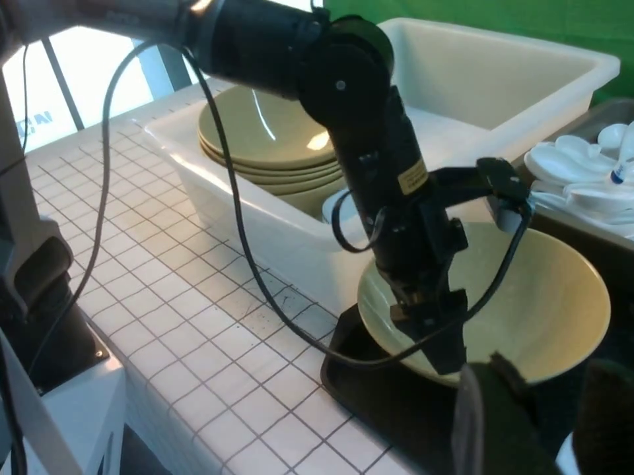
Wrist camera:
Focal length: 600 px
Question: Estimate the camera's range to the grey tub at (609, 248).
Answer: About 59.9 cm

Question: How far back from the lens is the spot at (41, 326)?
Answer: About 60.9 cm

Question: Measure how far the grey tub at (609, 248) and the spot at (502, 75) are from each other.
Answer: About 39.7 cm

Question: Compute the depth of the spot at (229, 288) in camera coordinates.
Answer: About 74.3 cm

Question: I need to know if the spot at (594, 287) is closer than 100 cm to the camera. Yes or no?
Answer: Yes

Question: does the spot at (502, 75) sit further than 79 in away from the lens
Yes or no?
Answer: No

